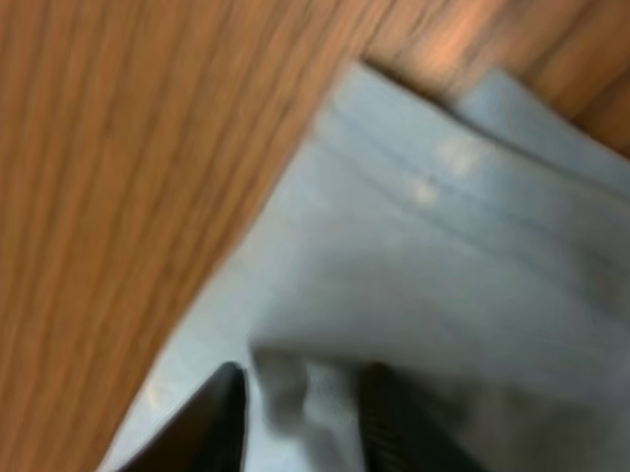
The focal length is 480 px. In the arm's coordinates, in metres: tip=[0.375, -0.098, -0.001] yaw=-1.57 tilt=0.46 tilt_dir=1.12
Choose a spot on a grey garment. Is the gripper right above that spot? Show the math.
Grey garment: pixel (537, 283)
Spot straight below the gripper: (321, 364)
Offset right in the image ≈ 0.040 m
Offset up in the image ≈ 0.025 m
Image right, in the arm's axes = (cos(yaw), sin(yaw)) = (cos(-1.57), sin(-1.57)) = (0.001, -1.000)
Image up, in the arm's axes = (-sin(yaw), cos(yaw)) = (1.000, 0.001)
Move = offset right × image right + offset up × image up = 0.040 × (0.001, -1.000) + 0.025 × (1.000, 0.001) = (0.025, -0.040) m
Target = tip + move = (0.375, -0.098) + (0.025, -0.040) = (0.400, -0.138) m
Distance to move = √(0.025² + (-0.040)²) = 0.047 m
Lined up (within 0.02 m)? 0.047 ≥ 0.02, so no
